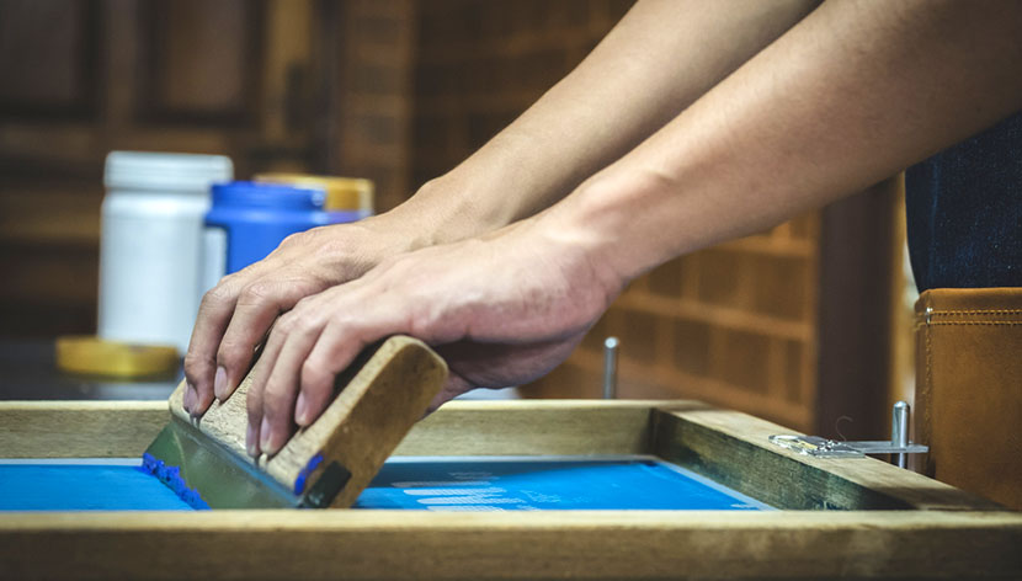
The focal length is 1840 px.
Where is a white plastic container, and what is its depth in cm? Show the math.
Position in the image: (153, 245)
Edges: (140, 341), (165, 154)
Apparent size = √((165 - 140)² + (341 - 154)²) = 189 px
Real size ≈ 15.7 cm
Distance from the camera = focal length · real size / apparent size = 1840 · 15.7 / 189 = 152.8 cm
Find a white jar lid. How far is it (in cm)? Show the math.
Position in the image: (165, 170)
Edges: (105, 170), (233, 170)
Apparent size = 233 - 105 = 128 px
Real size ≈ 10.7 cm
Distance from the camera = focal length · real size / apparent size = 1840 · 10.7 / 128 = 153.8 cm
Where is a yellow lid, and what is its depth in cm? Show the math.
Position in the image: (113, 357)
Edges: (57, 353), (176, 362)
Apparent size = √((176 - 57)² + (362 - 353)²) = 119 px
Real size ≈ 9.8 cm
Distance from the camera = focal length · real size / apparent size = 1840 · 9.8 / 119 = 151.5 cm
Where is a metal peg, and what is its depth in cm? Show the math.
Position in the image: (899, 432)
Edges: (899, 467), (900, 401)
Apparent size = √((900 - 899)² + (467 - 401)²) = 66 px
Real size ≈ 3.4 cm
Distance from the camera = focal length · real size / apparent size = 1840 · 3.4 / 66 = 94.8 cm
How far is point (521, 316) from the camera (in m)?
0.87
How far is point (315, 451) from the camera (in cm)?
85.4
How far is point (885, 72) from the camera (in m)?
0.84
